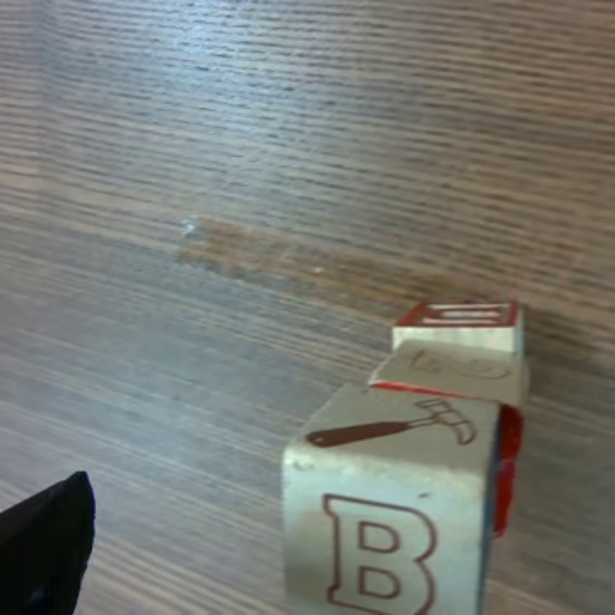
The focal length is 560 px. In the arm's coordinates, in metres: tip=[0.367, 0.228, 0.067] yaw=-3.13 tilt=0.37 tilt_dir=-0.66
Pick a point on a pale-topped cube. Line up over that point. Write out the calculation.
Pale-topped cube: pixel (451, 369)
Going straight down, the gripper lands at: (359, 509)
Gap right in the picture ≈ 0.011 m
Gap up in the picture ≈ 0.018 m
Picture right, in the arm's axes = (cos(yaw), sin(yaw)) = (cos(-3.13), sin(-3.13)) = (-1.000, -0.012)
Picture up, in the arm's axes = (-sin(yaw), cos(yaw)) = (0.012, -1.000)
Move = gap right × picture right + gap up × picture up = 0.011 × (-1.000, -0.012) + 0.018 × (0.012, -1.000) = (-0.011, -0.018) m
New position = tip + move = (0.367, 0.228) + (-0.011, -0.018) = (0.356, 0.210) m
Distance to move = √((-0.011)² + (-0.018)²) = 0.021 m
Lined up already (within 0.02 m)? 0.021 ≥ 0.02, so no
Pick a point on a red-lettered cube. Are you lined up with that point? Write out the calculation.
Red-lettered cube: pixel (460, 315)
Going straight down, the gripper lands at: (359, 509)
Gap right in the picture ≈ 0.008 m
Gap up in the picture ≈ 0.022 m
Picture right, in the arm's axes = (cos(yaw), sin(yaw)) = (cos(-3.13), sin(-3.13)) = (-1.000, -0.012)
Picture up, in the arm's axes = (-sin(yaw), cos(yaw)) = (0.012, -1.000)
Move = gap right × picture right + gap up × picture up = 0.008 × (-1.000, -0.012) + 0.022 × (0.012, -1.000) = (-0.008, -0.022) m
New position = tip + move = (0.367, 0.228) + (-0.008, -0.022) = (0.359, 0.206) m
Distance to move = √((-0.008)² + (-0.022)²) = 0.023 m
Lined up (within 0.02 m)? 0.023 ≥ 0.02, so no
